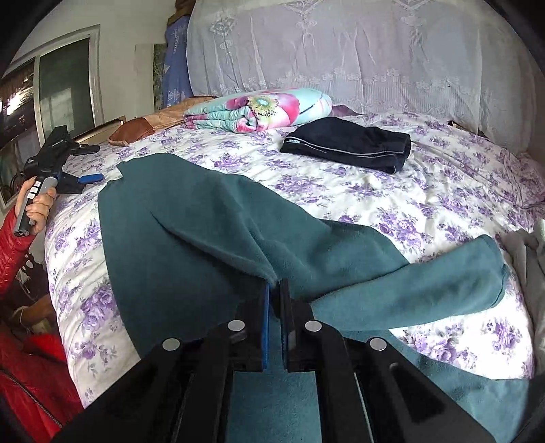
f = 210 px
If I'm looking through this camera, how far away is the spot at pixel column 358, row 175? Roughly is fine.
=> 33 centimeters.
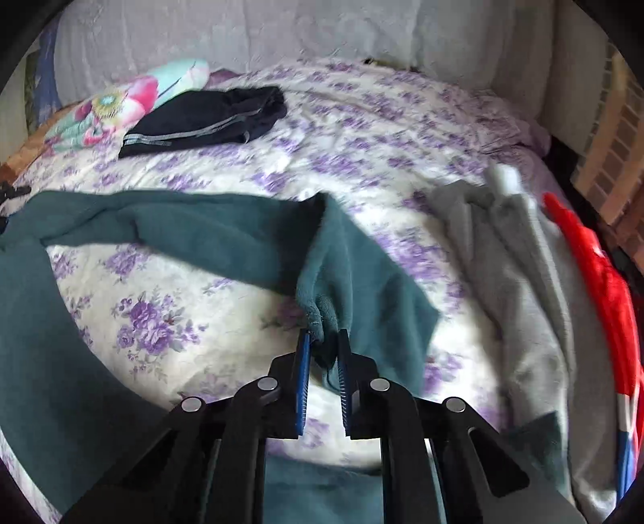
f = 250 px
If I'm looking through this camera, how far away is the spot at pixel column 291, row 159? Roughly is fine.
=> 28 centimeters.
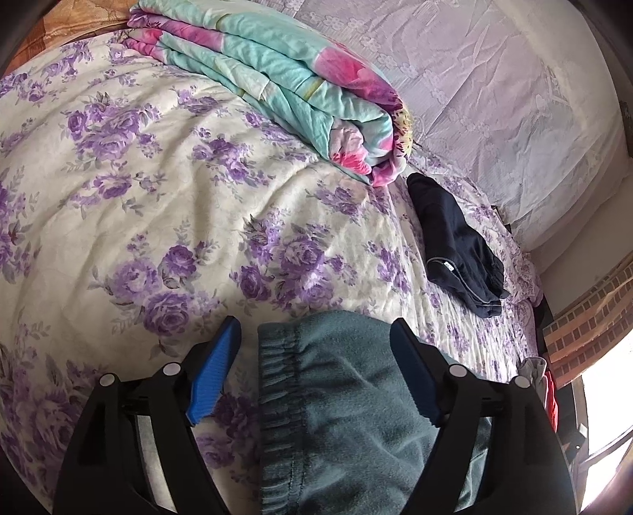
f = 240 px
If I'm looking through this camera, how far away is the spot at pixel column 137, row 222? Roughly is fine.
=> 9 centimeters.
